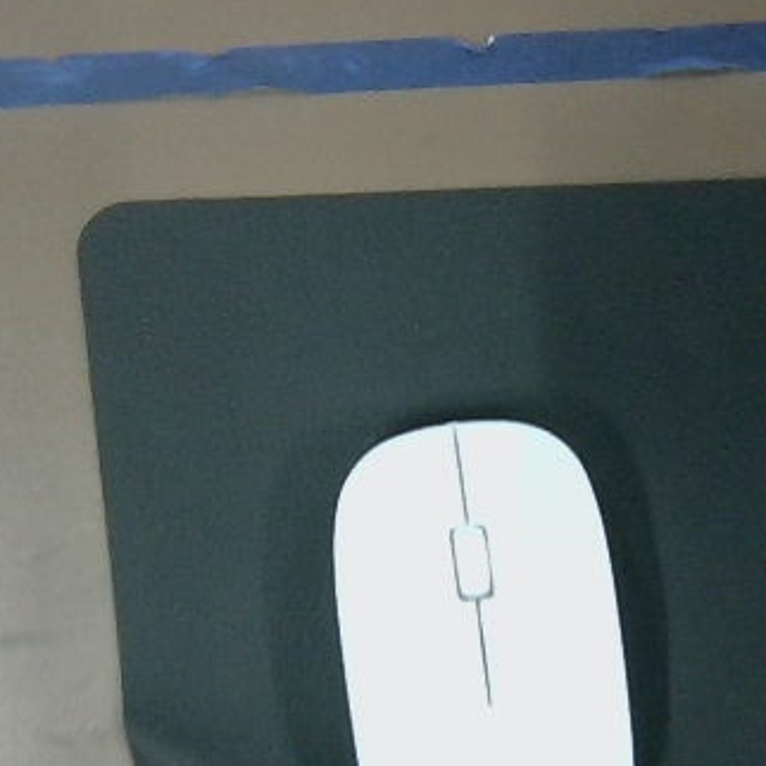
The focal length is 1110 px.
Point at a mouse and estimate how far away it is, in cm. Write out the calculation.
Location: (474, 574)
Opposite edges: (346, 683), (623, 652)
Span in pixels = sqrt((623 - 346)^2 + (683 - 652)^2) = 279 px
Physical span: about 5.8 cm
Distance = focal length * physical span / span in pixels = 1110 * 5.8 / 279 = 23.1 cm
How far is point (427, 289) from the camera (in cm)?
23.5
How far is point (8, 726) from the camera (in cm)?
25.1
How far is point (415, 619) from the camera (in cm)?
22.6
